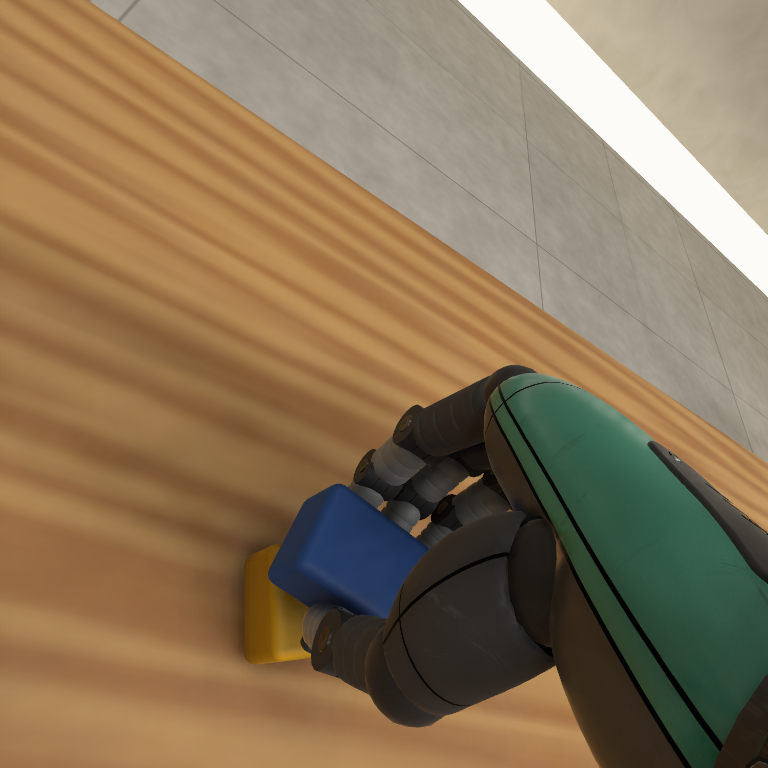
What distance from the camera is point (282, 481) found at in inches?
9.56

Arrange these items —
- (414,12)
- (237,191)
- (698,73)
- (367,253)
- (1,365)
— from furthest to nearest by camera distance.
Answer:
(698,73) → (414,12) → (367,253) → (237,191) → (1,365)

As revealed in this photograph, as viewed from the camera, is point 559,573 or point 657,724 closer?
point 657,724

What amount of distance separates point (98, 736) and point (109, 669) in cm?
1.9

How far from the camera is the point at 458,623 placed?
96 mm

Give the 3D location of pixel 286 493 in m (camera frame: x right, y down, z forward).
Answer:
(-0.044, 0.050, 0.242)

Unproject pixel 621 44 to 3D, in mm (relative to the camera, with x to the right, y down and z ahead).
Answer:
(2274, -3250, 5080)

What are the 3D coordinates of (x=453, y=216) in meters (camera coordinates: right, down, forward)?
(0.286, -0.690, 2.186)

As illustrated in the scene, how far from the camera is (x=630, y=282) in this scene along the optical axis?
10.099 ft

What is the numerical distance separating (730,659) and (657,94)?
22.035ft

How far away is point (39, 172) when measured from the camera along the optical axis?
23.6cm

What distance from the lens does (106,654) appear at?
0.581ft

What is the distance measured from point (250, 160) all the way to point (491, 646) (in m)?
0.308

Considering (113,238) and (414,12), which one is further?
(414,12)

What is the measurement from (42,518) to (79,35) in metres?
0.257

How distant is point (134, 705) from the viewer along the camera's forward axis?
17.6 cm

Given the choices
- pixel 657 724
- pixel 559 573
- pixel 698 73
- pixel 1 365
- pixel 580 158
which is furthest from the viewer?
pixel 698 73

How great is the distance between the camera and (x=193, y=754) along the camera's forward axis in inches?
7.08

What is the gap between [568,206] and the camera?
3004 mm

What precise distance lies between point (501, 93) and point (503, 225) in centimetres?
123.1

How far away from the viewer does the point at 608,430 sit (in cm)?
10.6

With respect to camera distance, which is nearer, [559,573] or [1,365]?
[559,573]

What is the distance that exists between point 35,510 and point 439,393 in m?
0.219
